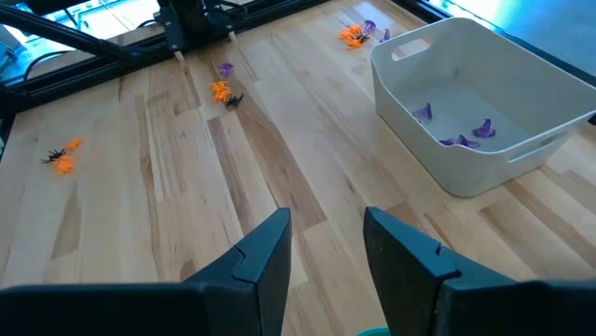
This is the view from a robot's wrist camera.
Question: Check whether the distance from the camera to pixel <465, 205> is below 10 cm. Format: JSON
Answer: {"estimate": false}

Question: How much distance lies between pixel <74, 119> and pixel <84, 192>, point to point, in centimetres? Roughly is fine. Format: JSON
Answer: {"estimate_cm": 18}

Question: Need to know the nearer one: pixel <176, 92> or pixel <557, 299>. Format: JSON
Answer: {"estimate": "pixel <557, 299>"}

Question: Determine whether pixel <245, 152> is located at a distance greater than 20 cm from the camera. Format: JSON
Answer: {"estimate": true}

